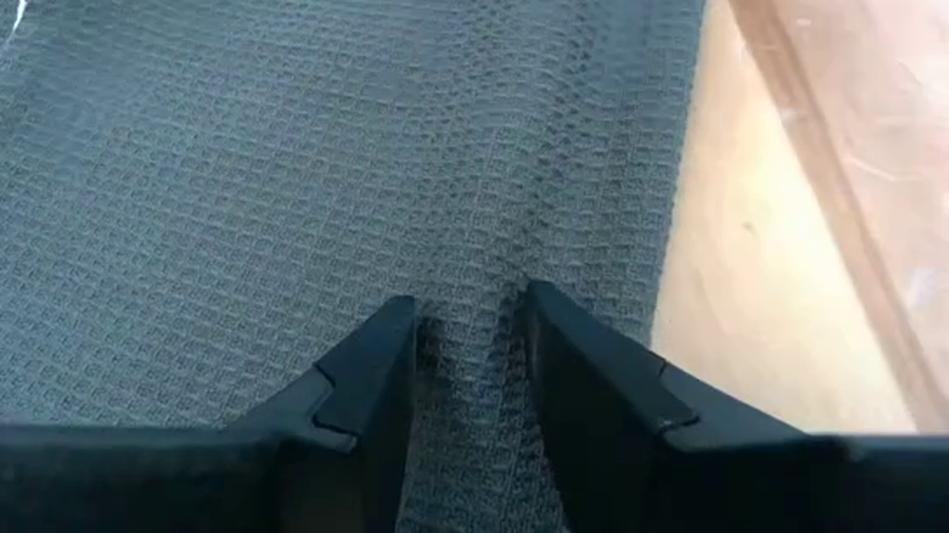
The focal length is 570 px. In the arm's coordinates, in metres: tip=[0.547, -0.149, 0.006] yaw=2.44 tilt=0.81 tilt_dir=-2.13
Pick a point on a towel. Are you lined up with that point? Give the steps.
Towel: pixel (469, 297)
Spot straight below the gripper: (476, 322)
Offset right in the image ≈ 0.000 m
Offset up in the image ≈ 0.004 m
Image right, in the arm's axes = (cos(yaw), sin(yaw)) = (cos(2.44), sin(2.44)) = (-0.764, 0.645)
Image up, in the arm's axes = (-sin(yaw), cos(yaw)) = (-0.645, -0.764)
Move = offset right * image right + offset up * image up = 0.000 * (-0.764, 0.645) + 0.004 * (-0.645, -0.764) = (-0.003, -0.003) m
Target = tip + move = (0.547, -0.149) + (-0.003, -0.003) = (0.544, -0.152) m
Distance to move = sqrt((-0.003)^2 + (-0.003)^2) = 0.004 m
Lined up (within 0.02 m)? 0.004 < 0.02, so yes
